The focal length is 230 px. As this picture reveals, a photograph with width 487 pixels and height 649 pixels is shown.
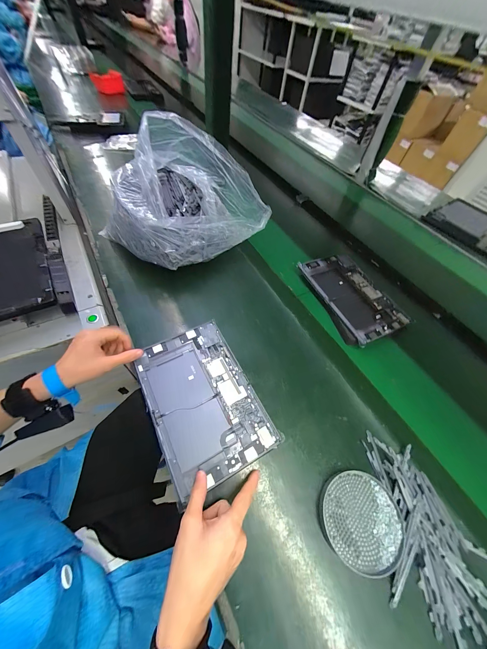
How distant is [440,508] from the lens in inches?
13.29

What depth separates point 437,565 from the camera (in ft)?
1.006

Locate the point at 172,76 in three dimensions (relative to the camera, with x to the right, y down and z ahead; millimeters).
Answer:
(-474, -1660, 1504)

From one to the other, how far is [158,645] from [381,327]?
1.889 ft

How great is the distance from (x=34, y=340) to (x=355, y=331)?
0.688 meters

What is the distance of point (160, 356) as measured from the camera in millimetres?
419

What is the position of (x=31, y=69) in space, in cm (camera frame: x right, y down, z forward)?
(-112.6, -135.9, 119.6)

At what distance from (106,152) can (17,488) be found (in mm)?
1050

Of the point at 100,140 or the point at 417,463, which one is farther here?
the point at 100,140

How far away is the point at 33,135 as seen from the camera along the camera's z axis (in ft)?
1.617

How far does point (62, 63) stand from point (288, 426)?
2.011m

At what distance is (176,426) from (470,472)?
50.4cm

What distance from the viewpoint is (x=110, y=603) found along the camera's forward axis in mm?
300

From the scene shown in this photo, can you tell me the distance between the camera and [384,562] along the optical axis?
11.96 inches

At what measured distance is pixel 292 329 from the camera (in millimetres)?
497

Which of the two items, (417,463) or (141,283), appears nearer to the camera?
(417,463)

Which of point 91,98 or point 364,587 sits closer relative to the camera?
point 364,587

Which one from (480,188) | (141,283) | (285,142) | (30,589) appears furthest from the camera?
(480,188)

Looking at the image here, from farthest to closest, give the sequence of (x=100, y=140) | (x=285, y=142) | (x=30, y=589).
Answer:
(x=285, y=142) → (x=100, y=140) → (x=30, y=589)

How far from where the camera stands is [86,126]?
0.876 meters

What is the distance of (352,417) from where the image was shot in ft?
1.345

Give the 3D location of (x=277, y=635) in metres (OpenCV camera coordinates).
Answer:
(0.042, 0.376, 0.272)

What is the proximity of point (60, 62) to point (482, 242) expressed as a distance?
6.951ft
